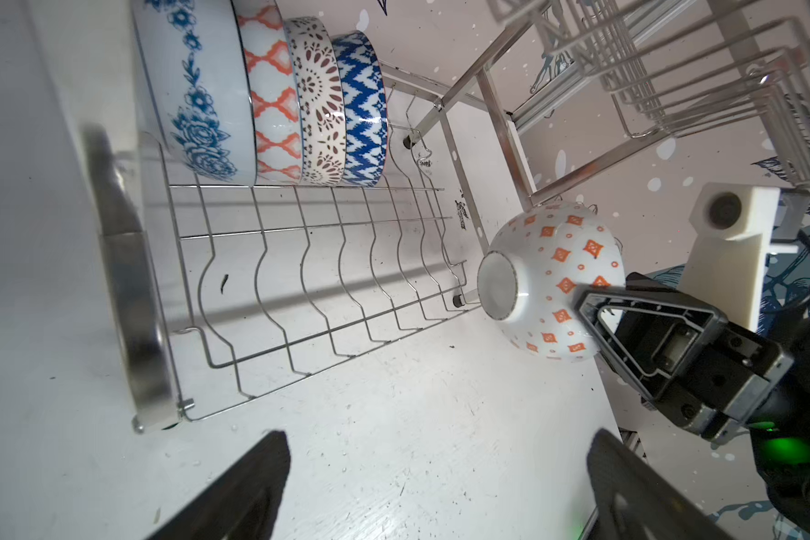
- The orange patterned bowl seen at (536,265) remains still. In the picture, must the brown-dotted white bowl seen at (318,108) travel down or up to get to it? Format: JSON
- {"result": "down"}
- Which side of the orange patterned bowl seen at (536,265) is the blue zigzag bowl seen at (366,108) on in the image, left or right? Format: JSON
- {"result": "left"}
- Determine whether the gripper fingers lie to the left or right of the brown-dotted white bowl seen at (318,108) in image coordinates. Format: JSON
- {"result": "right"}
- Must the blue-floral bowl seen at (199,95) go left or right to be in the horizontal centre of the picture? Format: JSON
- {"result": "right"}
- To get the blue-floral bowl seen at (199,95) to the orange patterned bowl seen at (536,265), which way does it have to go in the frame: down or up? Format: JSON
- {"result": "down"}
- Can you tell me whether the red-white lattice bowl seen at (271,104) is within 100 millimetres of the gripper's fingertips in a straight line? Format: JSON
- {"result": false}
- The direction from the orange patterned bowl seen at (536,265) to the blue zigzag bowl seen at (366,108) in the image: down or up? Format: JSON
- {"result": "up"}
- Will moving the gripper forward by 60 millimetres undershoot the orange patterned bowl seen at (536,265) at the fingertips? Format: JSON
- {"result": true}
